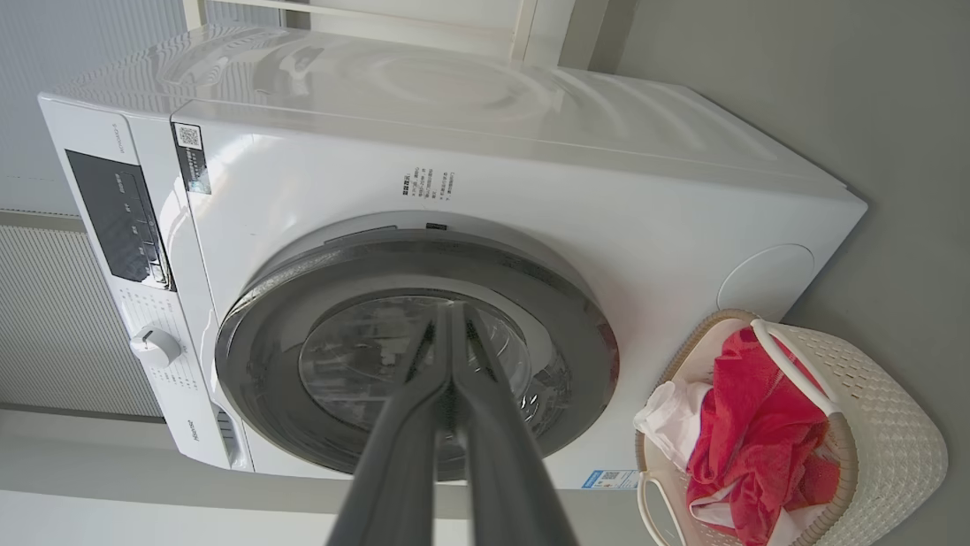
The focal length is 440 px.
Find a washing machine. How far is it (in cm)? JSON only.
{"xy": [329, 180], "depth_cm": 40.9}
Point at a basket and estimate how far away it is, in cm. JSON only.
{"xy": [883, 437], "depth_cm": 31.3}
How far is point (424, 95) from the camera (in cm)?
51.7
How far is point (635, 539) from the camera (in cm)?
85.6
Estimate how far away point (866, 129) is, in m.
0.452
